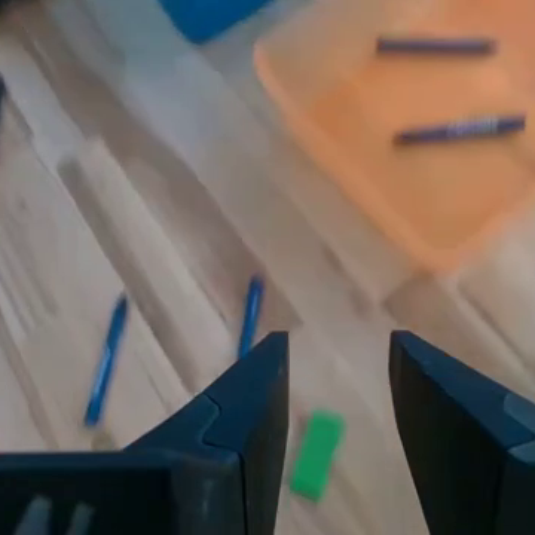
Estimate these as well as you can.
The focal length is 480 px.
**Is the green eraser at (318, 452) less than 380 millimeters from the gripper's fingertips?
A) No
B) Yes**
B) Yes

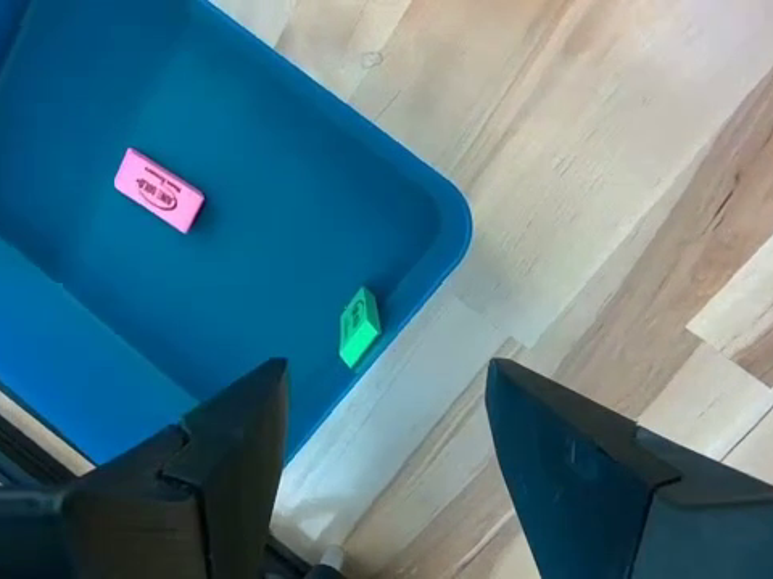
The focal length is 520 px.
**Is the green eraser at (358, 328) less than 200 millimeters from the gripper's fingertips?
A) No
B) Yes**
B) Yes

